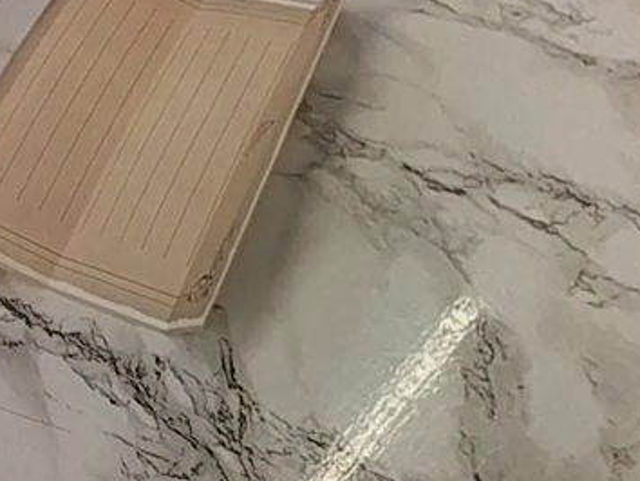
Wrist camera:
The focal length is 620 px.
Question: Depth reading at pixel x=324, y=22, in inches? Answer in a sentence.
Answer: The range from the camera to pixel x=324, y=22 is 10.3 inches.

Question: How far away does pixel x=49, y=132 sit from the point where this was shot, in inches? Answer in a sentence.
Answer: The range from the camera to pixel x=49, y=132 is 11.3 inches.

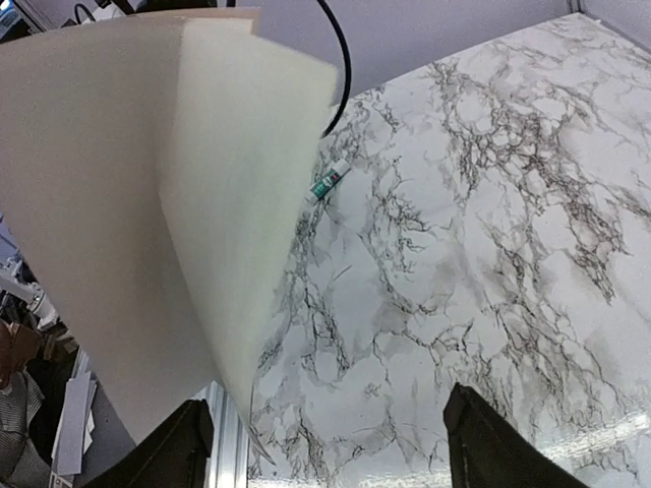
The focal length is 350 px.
Question: Depth reading at pixel x=479, y=126, in inches? Answer in a sentence.
Answer: The range from the camera to pixel x=479, y=126 is 17.2 inches.

Question: How far away does pixel x=389, y=92 sit from the point where this was shot, in inches? Answer in a sentence.
Answer: The range from the camera to pixel x=389, y=92 is 24.0 inches.

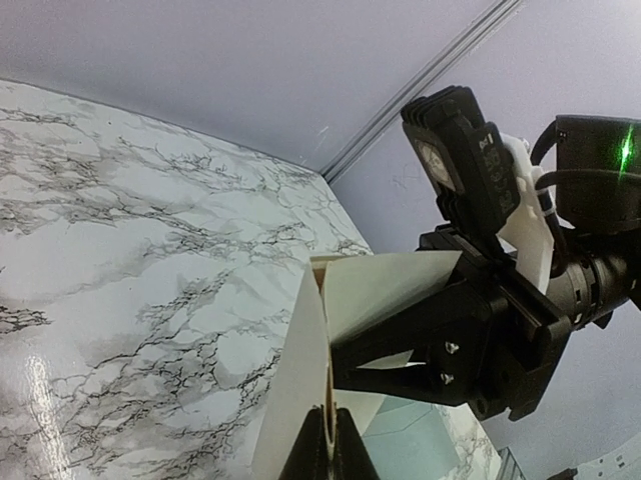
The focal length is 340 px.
Question: Depth reading at pixel x=125, y=56, in inches? Answer in a sentence.
Answer: The range from the camera to pixel x=125, y=56 is 13.9 inches.

Question: How far away does pixel x=596, y=134 sit from the point where this was shot, in inches? Answer in a sentence.
Answer: The range from the camera to pixel x=596, y=134 is 4.9 inches.

